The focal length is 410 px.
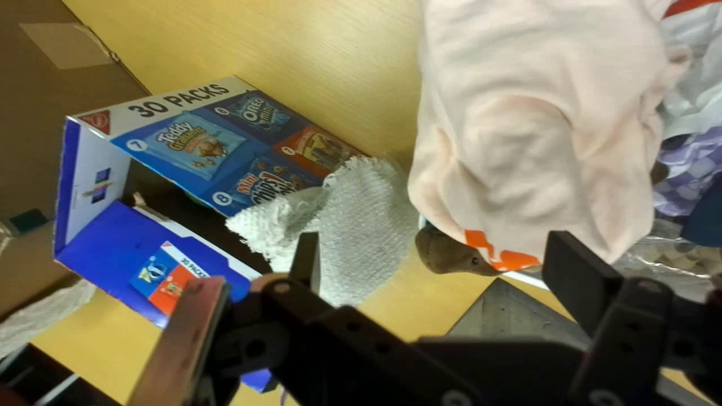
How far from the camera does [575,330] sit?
0.487 m

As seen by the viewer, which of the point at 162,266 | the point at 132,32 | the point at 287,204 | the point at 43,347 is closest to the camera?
the point at 287,204

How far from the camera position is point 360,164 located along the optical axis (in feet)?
1.122

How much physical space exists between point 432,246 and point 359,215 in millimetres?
64

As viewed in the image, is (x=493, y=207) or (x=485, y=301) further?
(x=485, y=301)

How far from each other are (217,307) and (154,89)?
21.52 inches

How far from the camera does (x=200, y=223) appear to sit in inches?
17.15

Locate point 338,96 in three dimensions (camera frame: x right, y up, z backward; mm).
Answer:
(-26, 126, -484)

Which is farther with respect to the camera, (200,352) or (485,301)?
(485,301)

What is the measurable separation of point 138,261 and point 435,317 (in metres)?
0.372

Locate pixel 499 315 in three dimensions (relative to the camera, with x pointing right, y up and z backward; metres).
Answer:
(0.164, -0.133, -0.491)

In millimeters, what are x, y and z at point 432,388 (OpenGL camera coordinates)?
(12, -32, -70)

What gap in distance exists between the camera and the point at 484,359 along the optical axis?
87 mm

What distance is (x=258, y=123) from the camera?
0.432 meters

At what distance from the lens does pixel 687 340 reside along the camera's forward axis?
10.6 centimetres

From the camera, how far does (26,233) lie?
361mm

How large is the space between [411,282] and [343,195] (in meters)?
0.274

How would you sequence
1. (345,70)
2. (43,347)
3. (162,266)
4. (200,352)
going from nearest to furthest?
(200,352) < (162,266) < (345,70) < (43,347)

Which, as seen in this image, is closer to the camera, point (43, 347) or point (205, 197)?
point (205, 197)

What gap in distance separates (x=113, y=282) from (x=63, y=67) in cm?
27.4

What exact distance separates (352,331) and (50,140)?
1.517 ft

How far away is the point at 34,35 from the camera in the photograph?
47.8 cm

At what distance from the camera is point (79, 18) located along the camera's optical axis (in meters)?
0.549
